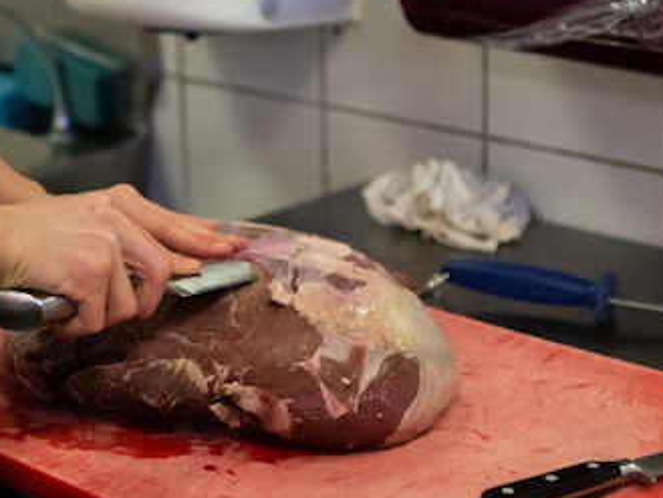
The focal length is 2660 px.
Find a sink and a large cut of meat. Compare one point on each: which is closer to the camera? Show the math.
Sink: pixel (21, 154), depth ~ 290.3 cm
Large cut of meat: pixel (264, 353), depth ~ 203.7 cm
Depths: 203.7 < 290.3
Closer: large cut of meat
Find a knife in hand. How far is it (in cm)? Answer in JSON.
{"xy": [65, 309], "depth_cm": 196.0}
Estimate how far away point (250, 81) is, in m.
2.793
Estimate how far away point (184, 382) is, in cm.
204.5
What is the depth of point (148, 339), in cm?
207.4
